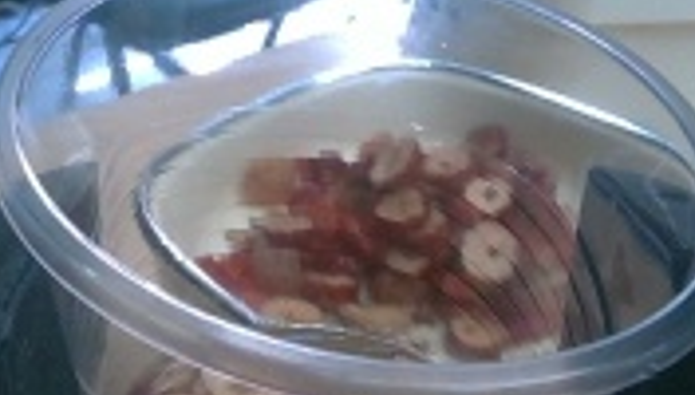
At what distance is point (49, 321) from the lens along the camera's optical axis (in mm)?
80

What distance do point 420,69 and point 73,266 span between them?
0.253 feet

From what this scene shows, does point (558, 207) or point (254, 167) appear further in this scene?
point (254, 167)

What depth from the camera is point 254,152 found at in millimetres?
135

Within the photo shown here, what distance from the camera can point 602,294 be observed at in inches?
3.97

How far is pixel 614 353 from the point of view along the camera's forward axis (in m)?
0.069

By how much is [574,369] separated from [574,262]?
45mm

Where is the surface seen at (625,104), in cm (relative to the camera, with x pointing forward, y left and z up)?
(10.2, -3.1, 1.1)

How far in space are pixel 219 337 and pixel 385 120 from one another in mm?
79

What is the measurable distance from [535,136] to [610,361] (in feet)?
0.178

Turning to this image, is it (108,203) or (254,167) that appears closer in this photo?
(108,203)

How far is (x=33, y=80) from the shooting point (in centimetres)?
8.5

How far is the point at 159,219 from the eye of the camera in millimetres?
126

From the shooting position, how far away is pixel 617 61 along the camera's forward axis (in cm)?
10.3

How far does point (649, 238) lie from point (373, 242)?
0.056m

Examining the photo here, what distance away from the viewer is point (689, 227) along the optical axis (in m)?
0.088

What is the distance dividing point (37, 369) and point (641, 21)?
0.970ft

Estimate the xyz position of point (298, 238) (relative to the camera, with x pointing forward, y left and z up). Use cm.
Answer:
(14.4, 0.9, -0.7)

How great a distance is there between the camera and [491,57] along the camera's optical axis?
12.3 centimetres

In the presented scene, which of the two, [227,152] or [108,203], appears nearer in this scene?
[108,203]

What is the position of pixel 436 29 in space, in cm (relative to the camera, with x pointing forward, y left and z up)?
(12.7, -1.3, 2.4)
